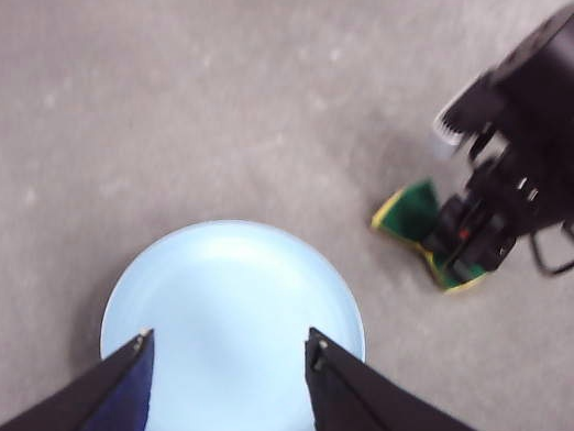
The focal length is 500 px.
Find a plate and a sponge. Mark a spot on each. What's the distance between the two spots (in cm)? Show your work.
Plate: pixel (230, 293), depth ≈ 42.3 cm
Sponge: pixel (406, 216), depth ≈ 44.8 cm
Gap across the image ≈ 17.1 cm
Depth gap = 44.8 - 42.3 = 2.5 cm
Straight-line distance = √(gap across the image² + depth gap²) = √(17.1² + 2.5²) = 17.3 cm
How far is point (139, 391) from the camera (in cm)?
11.2
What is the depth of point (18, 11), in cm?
59.9
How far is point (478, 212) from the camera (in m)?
0.381
